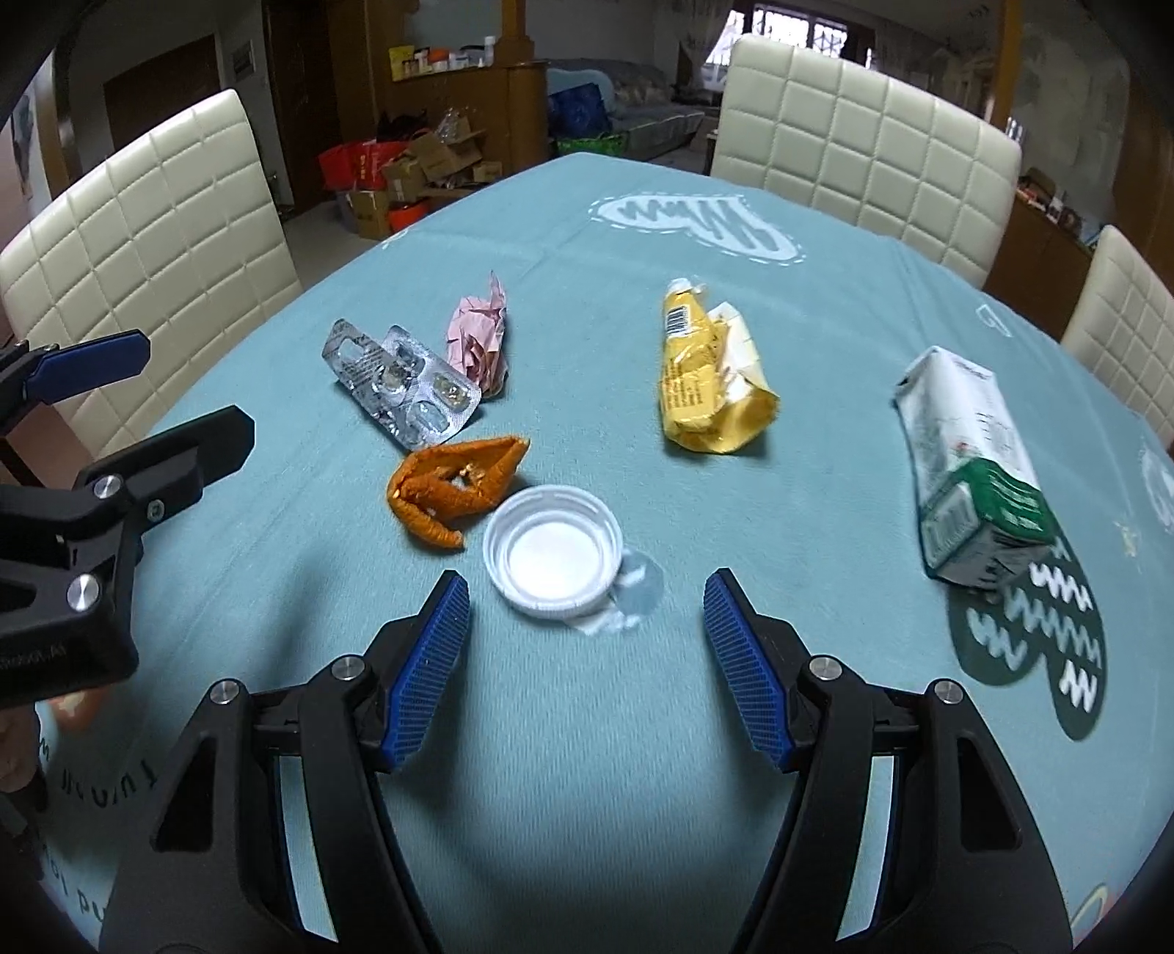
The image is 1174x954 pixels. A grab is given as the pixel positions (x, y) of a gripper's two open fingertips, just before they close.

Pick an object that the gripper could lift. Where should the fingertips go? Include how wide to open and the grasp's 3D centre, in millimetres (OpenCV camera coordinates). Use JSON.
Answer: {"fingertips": [[474, 621], [632, 508]], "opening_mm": 60, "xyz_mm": [-8, 27, 131]}

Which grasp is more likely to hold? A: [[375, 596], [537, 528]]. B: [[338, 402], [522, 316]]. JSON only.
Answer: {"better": "B", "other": "slips"}

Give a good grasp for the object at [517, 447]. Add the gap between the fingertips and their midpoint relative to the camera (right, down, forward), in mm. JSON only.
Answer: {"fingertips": [[346, 429], [534, 335]], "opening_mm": 88, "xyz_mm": [-57, -37, 172]}

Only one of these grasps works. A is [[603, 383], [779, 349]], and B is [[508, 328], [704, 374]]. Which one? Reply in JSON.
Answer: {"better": "A", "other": "finger_hits_object"}

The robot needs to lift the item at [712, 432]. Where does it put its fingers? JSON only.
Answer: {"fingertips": [[634, 362], [778, 382]]}

